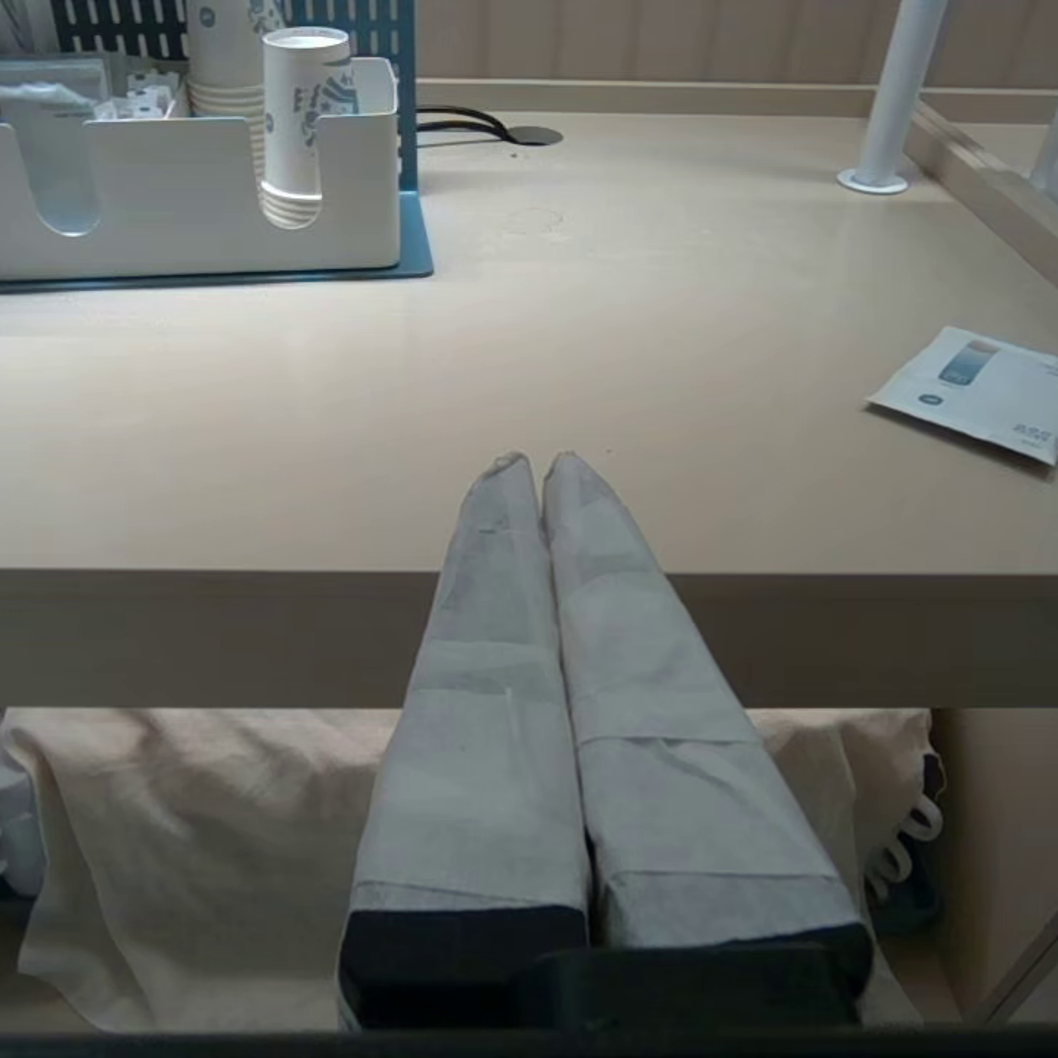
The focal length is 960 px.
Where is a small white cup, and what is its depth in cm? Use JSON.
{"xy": [309, 49], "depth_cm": 56.8}
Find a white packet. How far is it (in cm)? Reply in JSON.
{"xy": [988, 387], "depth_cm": 53.5}
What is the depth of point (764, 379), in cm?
54.9
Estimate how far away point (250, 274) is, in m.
0.64
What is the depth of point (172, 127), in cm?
57.5
